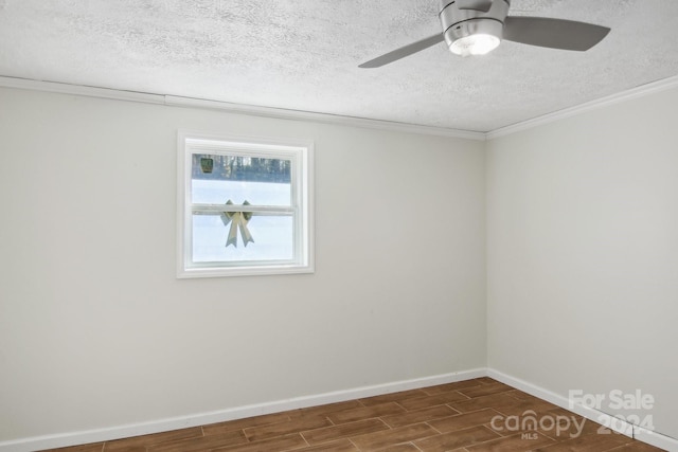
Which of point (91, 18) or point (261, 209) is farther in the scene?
point (261, 209)

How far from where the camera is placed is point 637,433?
310 cm

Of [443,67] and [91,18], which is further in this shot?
[443,67]

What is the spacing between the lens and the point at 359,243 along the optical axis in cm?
395

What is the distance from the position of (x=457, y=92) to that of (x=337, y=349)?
2.27 m

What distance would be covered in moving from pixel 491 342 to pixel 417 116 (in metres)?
2.31

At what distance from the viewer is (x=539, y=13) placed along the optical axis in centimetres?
204

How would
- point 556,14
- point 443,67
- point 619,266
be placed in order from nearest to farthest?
point 556,14 → point 443,67 → point 619,266

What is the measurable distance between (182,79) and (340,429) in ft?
8.74

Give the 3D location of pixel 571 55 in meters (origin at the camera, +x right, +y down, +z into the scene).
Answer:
(1.32, -0.96, 2.55)

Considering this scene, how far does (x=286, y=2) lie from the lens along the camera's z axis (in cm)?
194

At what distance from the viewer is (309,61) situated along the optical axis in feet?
8.56

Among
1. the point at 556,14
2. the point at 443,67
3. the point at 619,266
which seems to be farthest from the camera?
the point at 619,266

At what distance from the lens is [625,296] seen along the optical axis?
3.21 m

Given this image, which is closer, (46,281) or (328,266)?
(46,281)

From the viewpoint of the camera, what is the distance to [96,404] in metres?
3.10

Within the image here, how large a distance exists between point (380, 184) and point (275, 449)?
2.27 m

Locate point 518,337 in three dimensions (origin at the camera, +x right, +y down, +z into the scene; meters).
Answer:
(1.64, 1.02, 4.12)

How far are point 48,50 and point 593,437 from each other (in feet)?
13.8

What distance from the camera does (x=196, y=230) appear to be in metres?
3.54

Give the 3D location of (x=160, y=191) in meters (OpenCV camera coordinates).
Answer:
(-1.30, -0.26, 3.29)

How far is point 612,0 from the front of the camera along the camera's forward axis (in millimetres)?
1915

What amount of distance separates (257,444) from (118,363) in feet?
3.70
